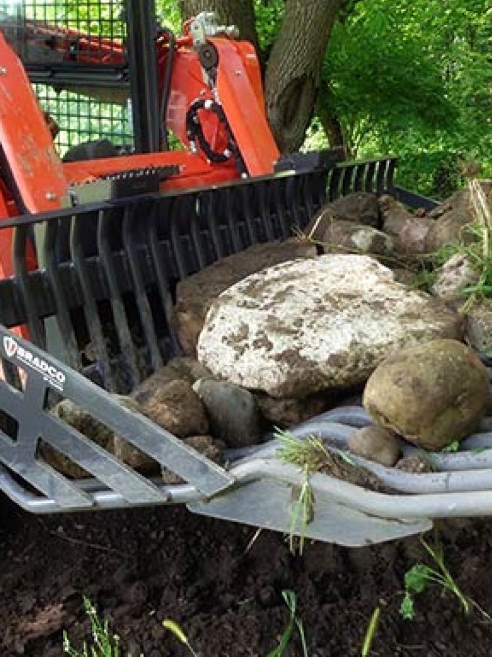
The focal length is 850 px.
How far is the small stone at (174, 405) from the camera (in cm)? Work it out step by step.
Edges: (141, 408), (205, 409)
Actual span: about 17.5 cm
Span in pixels = sqrt((205 - 141)^2 + (409 - 408)^2) = 64 px
Depth = focal length * actual span / span in pixels = 850 * 17.5 / 64 = 232.4 cm
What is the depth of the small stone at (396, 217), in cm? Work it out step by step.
Edges: (392, 196), (392, 235)
Actual span: about 16.4 cm
Span in pixels = 235 - 196 = 39 px
Depth = focal length * actual span / span in pixels = 850 * 16.4 / 39 = 357.4 cm
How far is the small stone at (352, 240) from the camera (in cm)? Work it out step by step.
Edges: (319, 240), (395, 246)
Actual span: about 29.1 cm
Span in pixels = sqrt((395 - 319)^2 + (246 - 240)^2) = 76 px
Depth = focal length * actual span / span in pixels = 850 * 29.1 / 76 = 325.5 cm
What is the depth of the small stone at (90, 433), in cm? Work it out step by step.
Edges: (52, 406), (110, 447)
Actual span: about 20.3 cm
Span in pixels = sqrt((110 - 52)^2 + (447 - 406)^2) = 71 px
Depth = focal length * actual span / span in pixels = 850 * 20.3 / 71 = 243.0 cm
